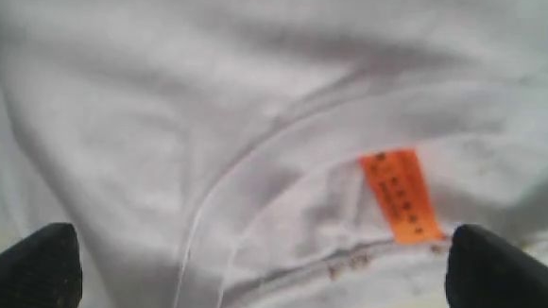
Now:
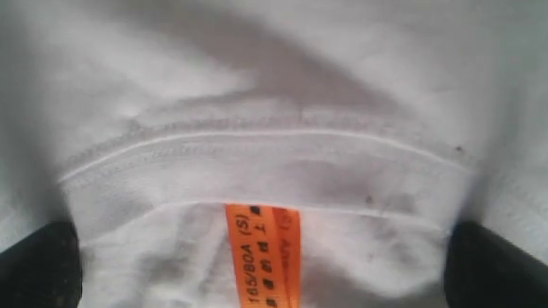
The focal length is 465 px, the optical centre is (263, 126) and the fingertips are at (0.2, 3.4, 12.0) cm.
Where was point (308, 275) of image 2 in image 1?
[435, 196]
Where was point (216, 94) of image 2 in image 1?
[330, 83]
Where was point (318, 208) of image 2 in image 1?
[428, 142]
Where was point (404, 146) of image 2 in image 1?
[481, 86]
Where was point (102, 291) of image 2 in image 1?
[282, 239]
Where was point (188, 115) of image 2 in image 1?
[314, 103]
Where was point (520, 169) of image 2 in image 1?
out of view
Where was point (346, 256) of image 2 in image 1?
[461, 176]
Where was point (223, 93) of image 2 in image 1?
[335, 82]
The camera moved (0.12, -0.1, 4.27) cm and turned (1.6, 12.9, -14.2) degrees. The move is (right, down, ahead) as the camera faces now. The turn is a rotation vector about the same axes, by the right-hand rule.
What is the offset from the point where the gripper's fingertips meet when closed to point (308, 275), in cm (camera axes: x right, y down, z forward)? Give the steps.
In image 1: (435, 196)
Lens distortion: small
Without the rotation = (435, 196) rotated by (-1.6, -12.9, 14.2) degrees = (302, 231)
Disparity in y = 231 - 275 = -44 px
Pixels from centre = 231 - 126 = 105 px
Depth = (focal length · move down - pixels from centre · move ahead) / disparity = (465 · (-0.1) - 105 · 4.27) / (-44) = (-46.5 - 448.35) / (-44) = -494.85 / (-44) = 11.2 cm
Right of the camera = (x - centre x) · depth / focal length = (308 - 263) · 11.2 / 465 = 1.1 cm
Down from the camera = (y - centre y) · depth / focal length = (275 - 126) · 11.2 / 465 = 3.6 cm
Offset = (right, down, depth) - fingertips = (1.1, 3.6, 11.2) - (0.2, 3.4, 12.0) = (0.9, 0.2, -0.8) cm
Would the fingertips close on that exact spot? yes
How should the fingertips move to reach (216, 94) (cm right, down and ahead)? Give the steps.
In image 1: (330, 83)
Lens distortion: small
Without the rotation = (330, 83) rotated by (-1.6, -12.9, 14.2) degrees = (233, 101)
Disparity in x = 233 - 216 = 17 px
Pixels from centre = 233 - 263 = -30 px
Depth = (focal length · move right - pixels from centre · move ahead) / disparity = (465 · 0.12 - (-30) · 4.27) / 17 = (55.8 - (-128.1)) / 17 = 183.9 / 17 = 10.8 cm
Right of the camera = (x - centre x) · depth / focal length = (216 - 263) · 10.8 / 465 = -1.1 cm
Down from the camera = (y - centre y) · depth / focal length = (94 - 126) · 10.8 / 465 = -0.7 cm
Offset = (right, down, depth) - fingertips = (-1.1, -0.7, 10.8) - (0.2, 3.4, 12.0) = (-1.3, -4.1, -1.2) cm
Would the fingertips close on that exact spot? no
